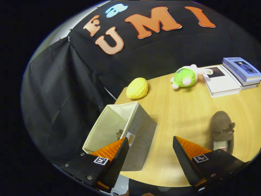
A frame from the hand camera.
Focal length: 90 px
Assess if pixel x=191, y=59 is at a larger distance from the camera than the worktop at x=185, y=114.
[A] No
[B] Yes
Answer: [B] Yes
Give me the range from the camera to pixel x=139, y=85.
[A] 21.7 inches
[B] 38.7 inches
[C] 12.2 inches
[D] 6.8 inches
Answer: [A] 21.7 inches
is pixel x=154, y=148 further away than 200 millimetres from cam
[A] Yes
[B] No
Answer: [A] Yes
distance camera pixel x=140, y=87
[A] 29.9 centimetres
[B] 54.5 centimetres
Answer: [B] 54.5 centimetres
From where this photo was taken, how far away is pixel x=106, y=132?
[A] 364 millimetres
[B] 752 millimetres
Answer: [A] 364 millimetres
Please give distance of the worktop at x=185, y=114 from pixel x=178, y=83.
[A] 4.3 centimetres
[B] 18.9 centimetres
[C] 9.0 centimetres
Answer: [B] 18.9 centimetres
